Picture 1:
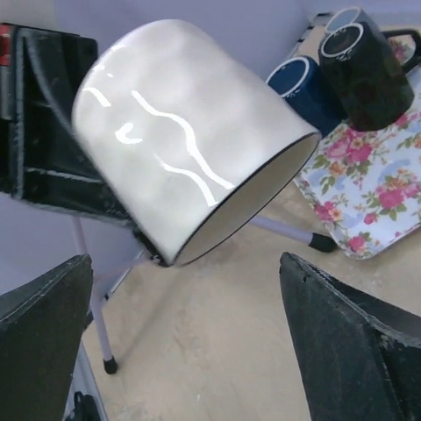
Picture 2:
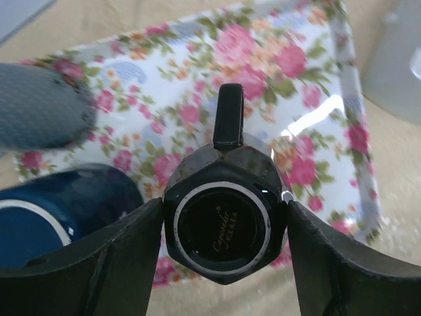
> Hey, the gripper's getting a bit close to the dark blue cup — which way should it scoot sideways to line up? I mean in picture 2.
left
